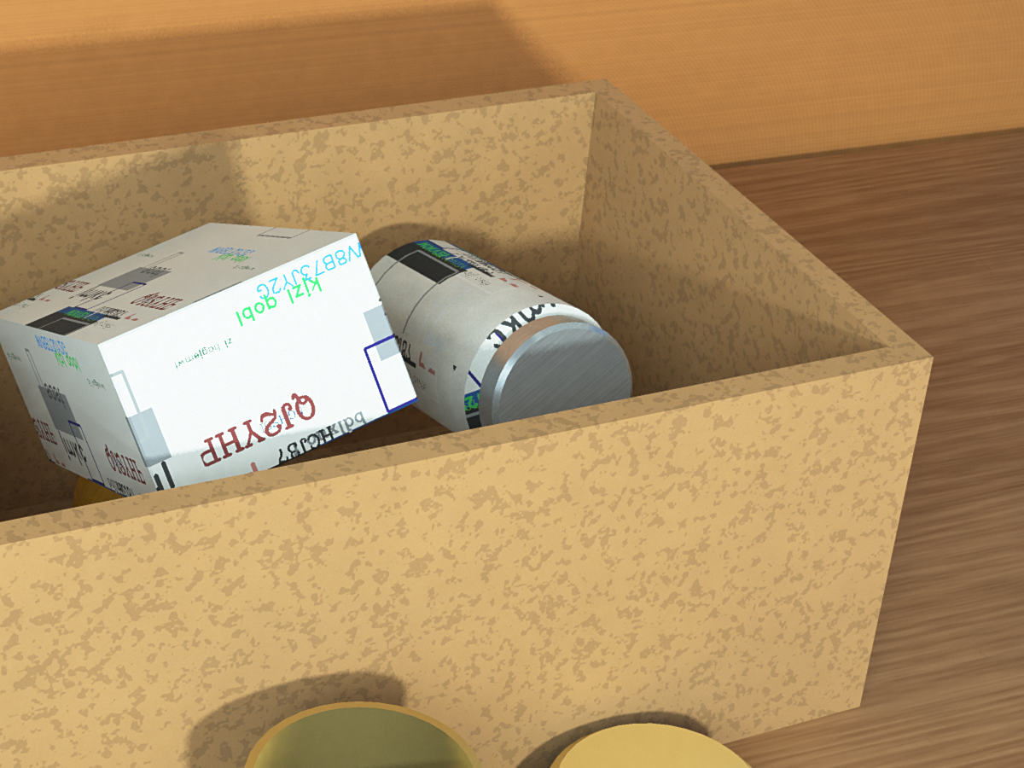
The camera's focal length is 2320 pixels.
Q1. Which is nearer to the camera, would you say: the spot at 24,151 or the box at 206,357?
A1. It looks like the box at 206,357 is nearer.

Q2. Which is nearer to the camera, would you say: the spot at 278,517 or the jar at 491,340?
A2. It looks like the spot at 278,517 is nearer.

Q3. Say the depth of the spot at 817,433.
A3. I'd estimate 86.7cm.

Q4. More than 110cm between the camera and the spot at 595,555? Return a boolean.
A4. false

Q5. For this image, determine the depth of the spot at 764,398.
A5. The depth is 84.5cm.

